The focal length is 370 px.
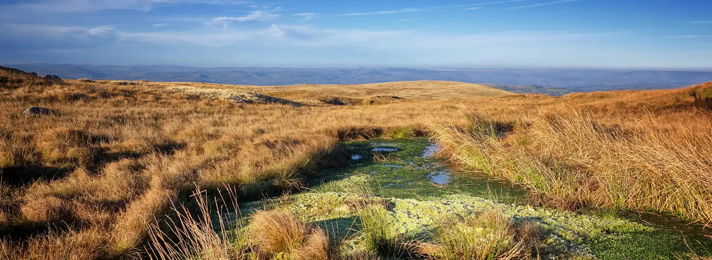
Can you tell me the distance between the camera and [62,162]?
19.9 ft

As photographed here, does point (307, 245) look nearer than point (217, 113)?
Yes

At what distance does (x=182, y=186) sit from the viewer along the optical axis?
4.92 meters

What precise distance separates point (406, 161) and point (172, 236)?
15.7ft

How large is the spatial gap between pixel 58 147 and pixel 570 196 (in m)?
8.19

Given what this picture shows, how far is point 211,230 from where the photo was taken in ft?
9.19

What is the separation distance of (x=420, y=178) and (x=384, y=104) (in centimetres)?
2091

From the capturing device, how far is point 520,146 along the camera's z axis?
22.4 feet

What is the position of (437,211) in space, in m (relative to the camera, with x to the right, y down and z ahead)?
(0.93, 0.92, 4.21)

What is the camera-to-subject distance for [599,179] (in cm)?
467

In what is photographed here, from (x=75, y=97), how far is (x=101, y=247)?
15591 millimetres

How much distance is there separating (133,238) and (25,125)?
753 cm

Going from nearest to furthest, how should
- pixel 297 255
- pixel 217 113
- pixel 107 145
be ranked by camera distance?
pixel 297 255
pixel 107 145
pixel 217 113

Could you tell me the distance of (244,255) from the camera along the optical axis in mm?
3367

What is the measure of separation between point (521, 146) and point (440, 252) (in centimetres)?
417

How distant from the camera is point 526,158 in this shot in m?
5.52

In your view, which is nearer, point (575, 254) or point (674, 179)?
point (575, 254)

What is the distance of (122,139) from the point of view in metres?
7.96

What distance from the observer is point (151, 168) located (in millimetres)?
5512

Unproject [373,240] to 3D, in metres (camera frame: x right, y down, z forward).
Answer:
(0.17, 1.03, 3.43)

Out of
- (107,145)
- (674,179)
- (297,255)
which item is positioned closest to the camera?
(297,255)

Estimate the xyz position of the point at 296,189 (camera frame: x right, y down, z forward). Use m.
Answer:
(-0.89, 0.89, 5.53)

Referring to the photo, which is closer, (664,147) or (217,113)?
(664,147)
